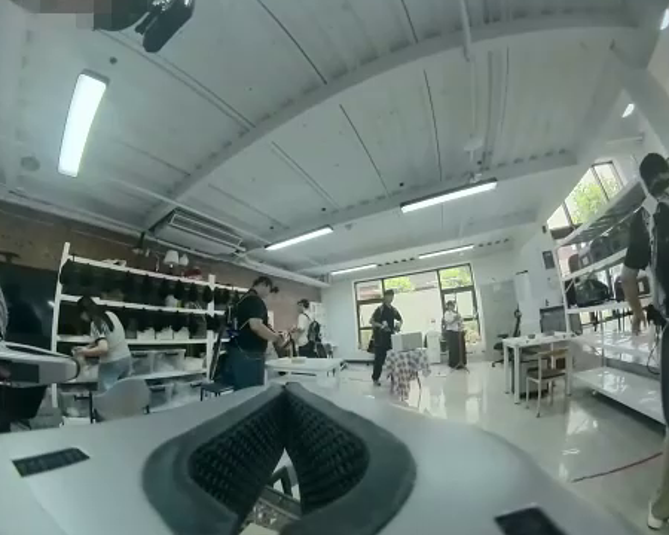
- From the camera, how far is the spot at 469,387? Measure in centimetres.
= 313
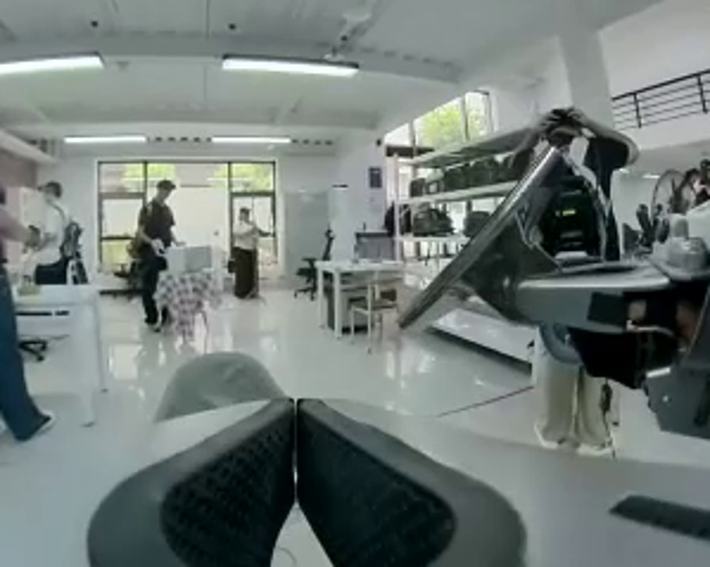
- From the camera, how far is the spot at 119,93? Measure in centimetres.
= 318
